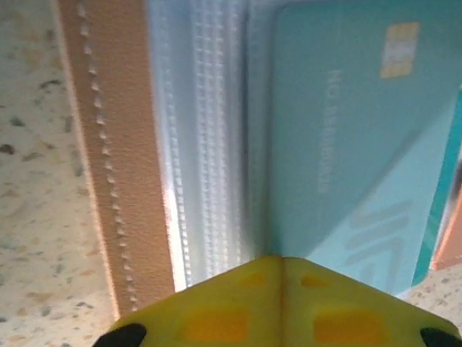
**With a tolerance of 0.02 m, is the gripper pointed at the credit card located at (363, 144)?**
no

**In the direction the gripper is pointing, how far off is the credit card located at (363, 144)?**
About 10 mm.

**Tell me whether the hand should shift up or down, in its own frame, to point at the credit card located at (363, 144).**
Up.

